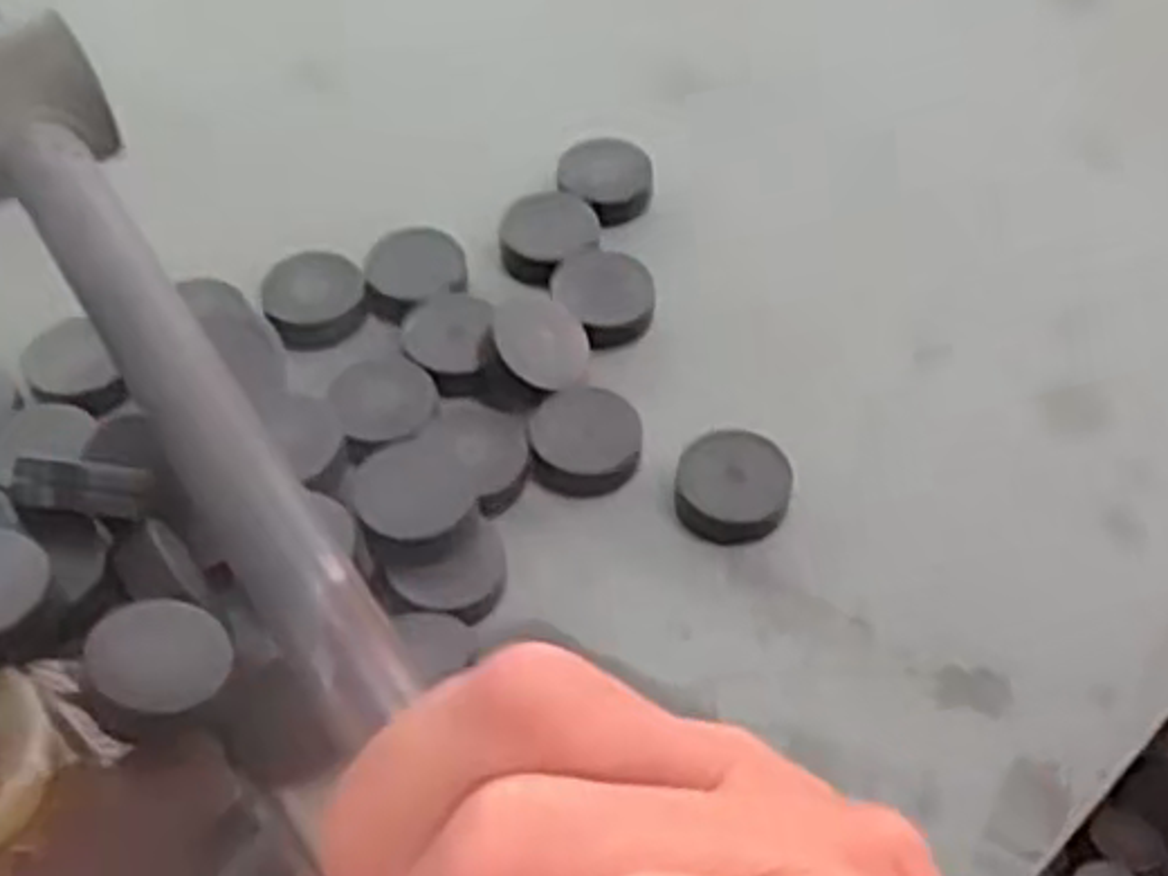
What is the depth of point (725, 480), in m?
0.383
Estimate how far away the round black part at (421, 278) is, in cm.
43.7
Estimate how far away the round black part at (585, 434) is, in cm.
39.3
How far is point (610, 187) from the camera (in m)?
0.457
